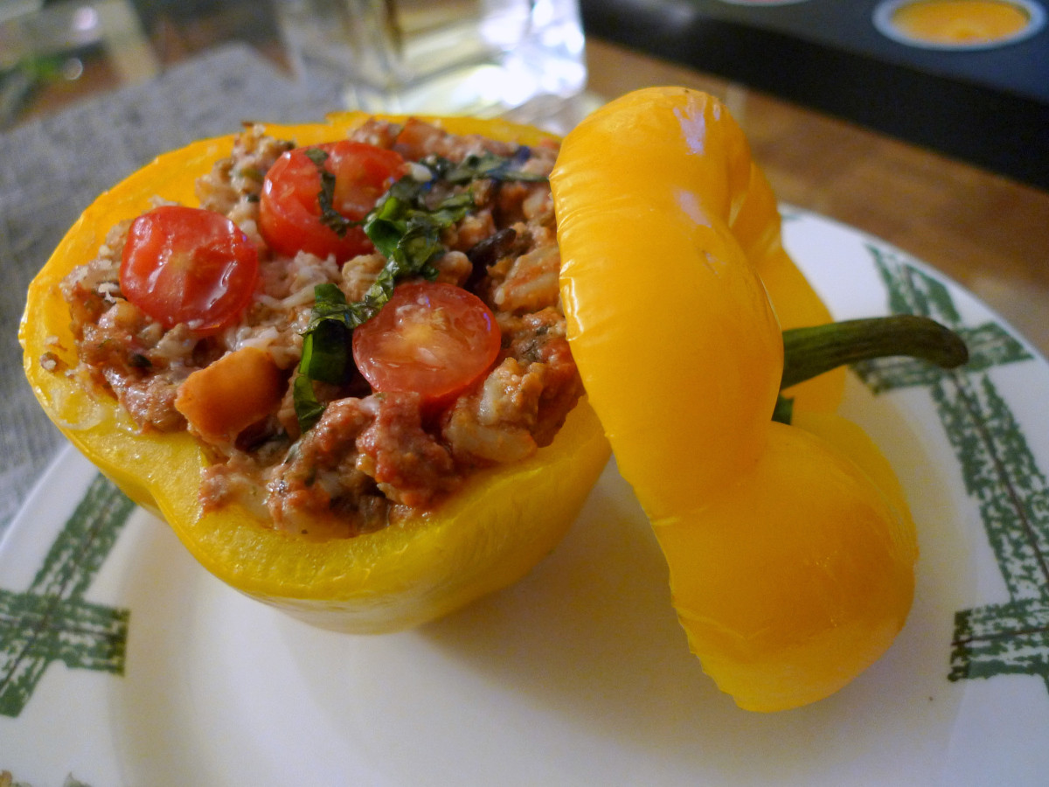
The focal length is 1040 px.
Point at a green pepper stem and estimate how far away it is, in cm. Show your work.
Position in the image: (867, 345)
Opposite edges: (783, 351), (960, 337)
Size in pixels = sqrt((960 - 783)^2 + (351 - 337)^2) = 178 px
True size ≈ 2.7 cm
Depth = focal length * true size / size in pixels = 1040 * 2.7 / 178 = 15.8 cm
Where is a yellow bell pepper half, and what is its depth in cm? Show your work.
Position in the image: (710, 403)
Opposite edges: (618, 100), (828, 692)
Size in pixels = sqrt((828 - 618)^2 + (692 - 100)^2) = 628 px
True size ≈ 8.0 cm
Depth = focal length * true size / size in pixels = 1040 * 8.0 / 628 = 13.2 cm
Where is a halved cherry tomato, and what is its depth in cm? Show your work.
Position in the image: (304, 200)
Opposite edges: (262, 236), (398, 153)
Size in pixels = sqrt((398 - 262)^2 + (236 - 153)^2) = 159 px
True size ≈ 2.4 cm
Depth = focal length * true size / size in pixels = 1040 * 2.4 / 159 = 15.7 cm
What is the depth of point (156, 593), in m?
0.172
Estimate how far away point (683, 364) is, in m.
0.125
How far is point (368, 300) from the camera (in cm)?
14.6
